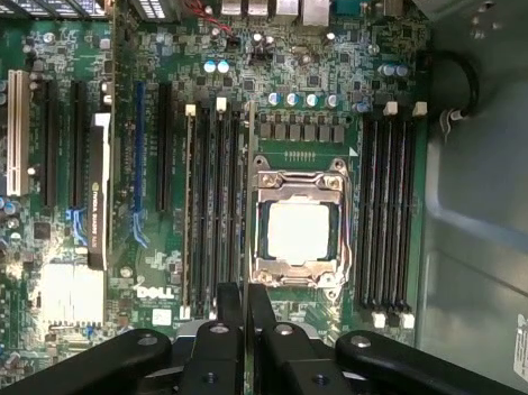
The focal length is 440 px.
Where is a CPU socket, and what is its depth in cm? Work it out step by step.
Position in the image: (302, 250)
Edges: (300, 285), (304, 171)
Span in the image = sqrt((304 - 300)**2 + (285 - 171)**2) = 114 px
Physical span ~ 8.1 cm
Depth = focal length * physical span / span in the image = 440 * 8.1 / 114 = 31.3 cm
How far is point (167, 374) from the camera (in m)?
0.095
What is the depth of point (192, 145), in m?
0.310
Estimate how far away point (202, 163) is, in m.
0.311
